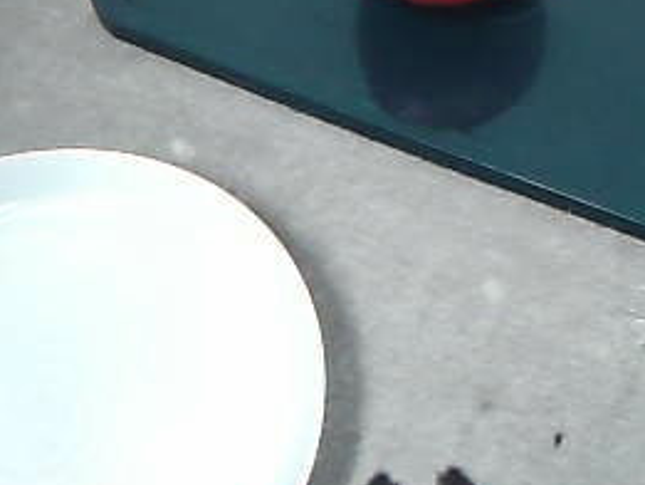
Input: please estimate depth for the spot at pixel (201, 283)
Report lengths in centimetres.
Output: 36.7 centimetres
Input: please estimate depth for the spot at pixel (221, 174)
Report lengths in centimetres.
Output: 40.1 centimetres
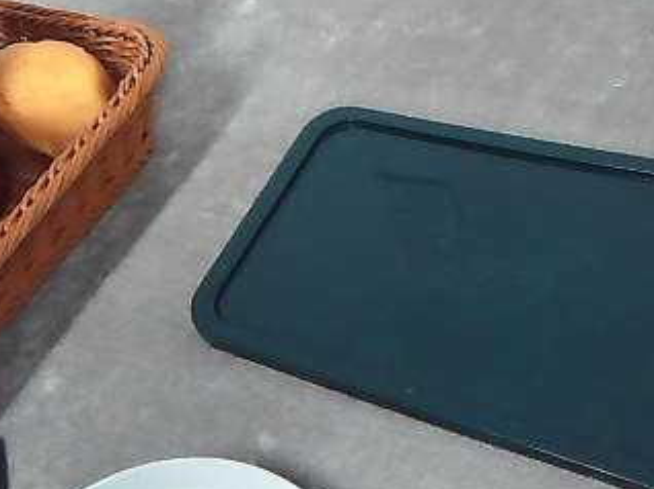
Input: please estimate depth for the spot at pixel (272, 340)
Report lengths in centimetres.
Output: 44.7 centimetres
Input: please estimate depth for the spot at pixel (13, 159)
Report lengths in centimetres.
Output: 57.7 centimetres
